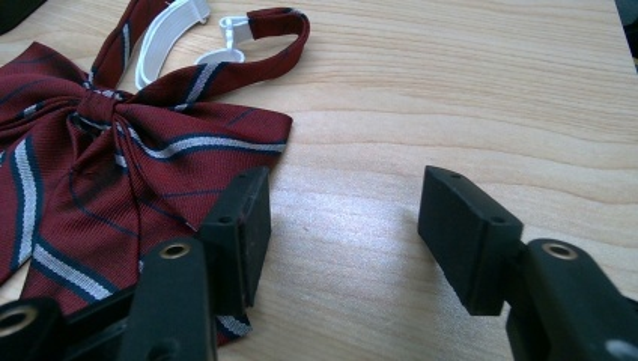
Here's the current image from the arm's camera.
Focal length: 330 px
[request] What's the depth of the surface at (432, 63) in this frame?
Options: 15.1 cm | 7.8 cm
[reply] 15.1 cm
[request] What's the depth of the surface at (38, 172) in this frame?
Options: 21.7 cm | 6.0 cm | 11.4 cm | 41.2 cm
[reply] 11.4 cm
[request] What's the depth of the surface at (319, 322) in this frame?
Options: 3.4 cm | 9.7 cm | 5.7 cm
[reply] 9.7 cm
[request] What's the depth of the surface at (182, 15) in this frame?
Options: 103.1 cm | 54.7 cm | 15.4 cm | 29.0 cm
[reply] 15.4 cm
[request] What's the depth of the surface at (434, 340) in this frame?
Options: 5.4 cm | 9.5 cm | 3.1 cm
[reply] 9.5 cm
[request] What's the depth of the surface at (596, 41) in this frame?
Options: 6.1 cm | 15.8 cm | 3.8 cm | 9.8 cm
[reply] 15.8 cm
